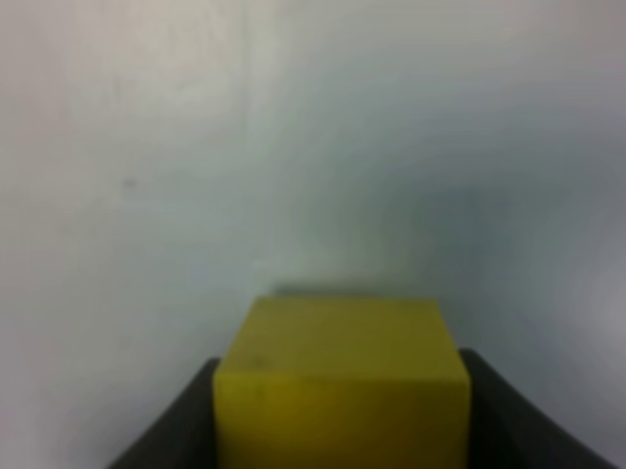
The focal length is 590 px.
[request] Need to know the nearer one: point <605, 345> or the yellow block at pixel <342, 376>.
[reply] The yellow block at pixel <342, 376>
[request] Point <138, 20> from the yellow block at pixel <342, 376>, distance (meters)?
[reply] 0.090 m
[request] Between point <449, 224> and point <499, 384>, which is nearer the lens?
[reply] Point <499, 384>
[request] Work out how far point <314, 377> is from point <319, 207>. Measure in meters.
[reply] 0.056 m
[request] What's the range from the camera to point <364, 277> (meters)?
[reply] 0.148 m
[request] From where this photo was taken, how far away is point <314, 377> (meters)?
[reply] 0.096 m
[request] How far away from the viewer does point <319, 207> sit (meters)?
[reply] 0.144 m
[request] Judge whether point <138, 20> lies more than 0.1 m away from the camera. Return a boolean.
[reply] True
